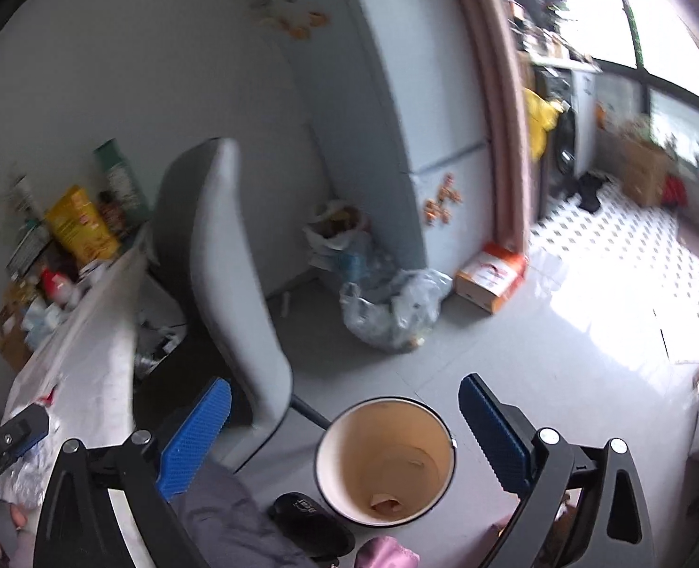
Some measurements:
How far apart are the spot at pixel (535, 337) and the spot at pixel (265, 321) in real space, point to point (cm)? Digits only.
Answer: 93.5
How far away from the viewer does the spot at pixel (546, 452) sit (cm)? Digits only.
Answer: 5.6
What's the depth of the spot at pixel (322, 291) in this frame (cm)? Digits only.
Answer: 138.4
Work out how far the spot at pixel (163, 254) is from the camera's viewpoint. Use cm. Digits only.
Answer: 60.4
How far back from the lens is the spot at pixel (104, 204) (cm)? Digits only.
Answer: 69.4
